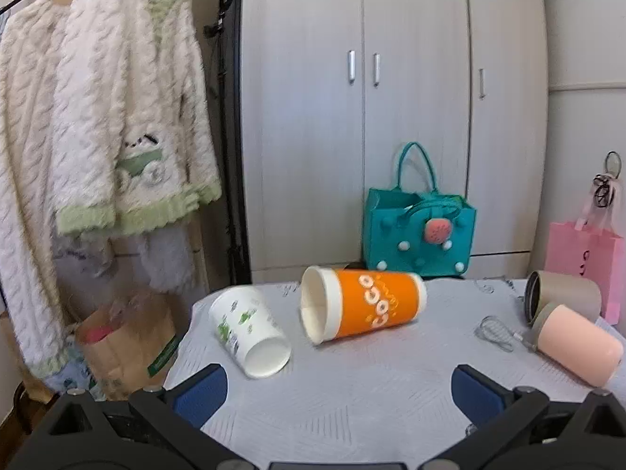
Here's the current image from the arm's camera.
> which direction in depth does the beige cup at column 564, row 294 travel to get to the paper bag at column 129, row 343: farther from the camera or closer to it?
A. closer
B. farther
B
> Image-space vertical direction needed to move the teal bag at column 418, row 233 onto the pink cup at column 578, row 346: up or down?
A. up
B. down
B
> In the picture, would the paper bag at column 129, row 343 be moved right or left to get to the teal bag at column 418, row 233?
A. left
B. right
B
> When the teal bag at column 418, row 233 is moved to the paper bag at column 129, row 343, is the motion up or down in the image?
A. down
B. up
A
